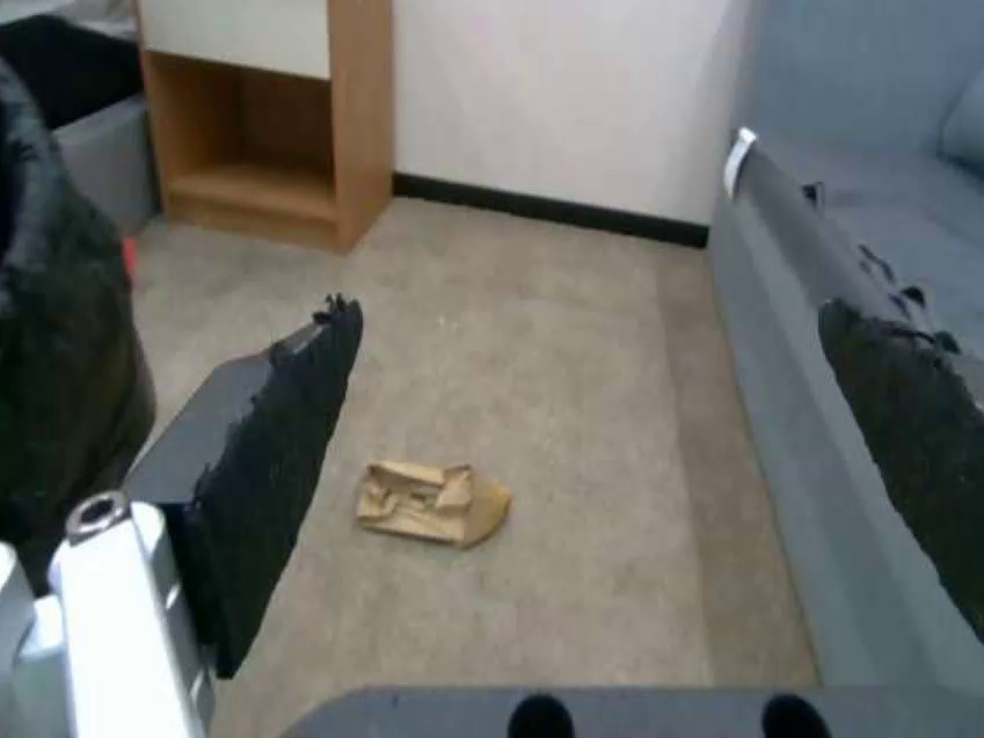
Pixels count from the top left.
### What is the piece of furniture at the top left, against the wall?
It is a wooden cabinet with a pale front panel and an open shelf.

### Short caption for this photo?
Robot gripper above a carpeted floor

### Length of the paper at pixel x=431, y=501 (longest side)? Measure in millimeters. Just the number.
178

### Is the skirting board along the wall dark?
Yes, the skirting board is dark.

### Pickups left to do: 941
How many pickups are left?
There are 941 pickups left to do.

